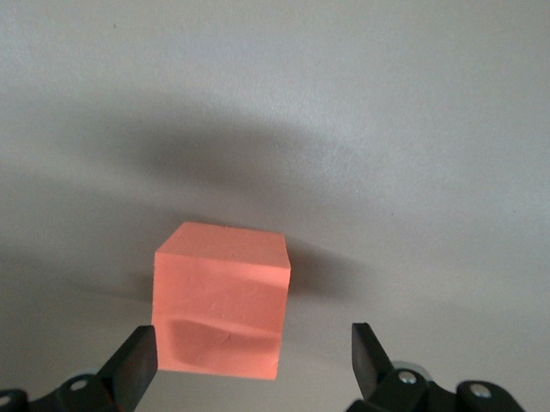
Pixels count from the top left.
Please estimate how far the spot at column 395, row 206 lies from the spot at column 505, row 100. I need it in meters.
0.090 m
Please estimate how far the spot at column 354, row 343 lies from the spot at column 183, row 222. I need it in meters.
0.119 m
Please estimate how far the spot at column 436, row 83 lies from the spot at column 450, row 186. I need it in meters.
0.063 m
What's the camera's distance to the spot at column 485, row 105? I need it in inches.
7.8 in
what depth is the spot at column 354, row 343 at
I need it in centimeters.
14.2 cm
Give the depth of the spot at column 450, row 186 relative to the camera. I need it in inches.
8.1 in
